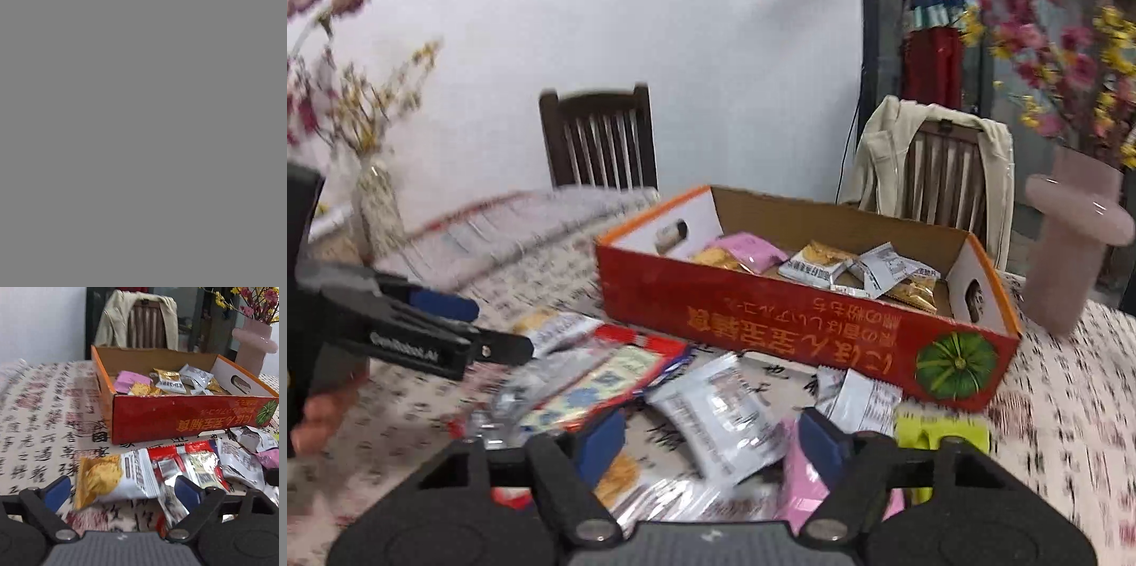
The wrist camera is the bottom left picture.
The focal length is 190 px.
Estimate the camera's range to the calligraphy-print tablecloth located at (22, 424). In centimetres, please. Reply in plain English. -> The distance from the camera to the calligraphy-print tablecloth located at (22, 424) is 24.4 centimetres.
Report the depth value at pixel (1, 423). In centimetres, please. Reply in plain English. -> The camera sees pixel (1, 423) at a depth of 23.8 centimetres.
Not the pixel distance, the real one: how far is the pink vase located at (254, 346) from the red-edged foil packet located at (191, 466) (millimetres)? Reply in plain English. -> Straight-line distance, the pink vase located at (254, 346) to the red-edged foil packet located at (191, 466): 436 millimetres.
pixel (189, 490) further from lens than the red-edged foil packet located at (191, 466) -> Nope.
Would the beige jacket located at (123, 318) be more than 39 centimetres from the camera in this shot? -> Yep.
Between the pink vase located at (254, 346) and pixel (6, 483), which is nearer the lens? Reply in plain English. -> Of the two, pixel (6, 483) and the pink vase located at (254, 346), the one nearest the camera is pixel (6, 483).
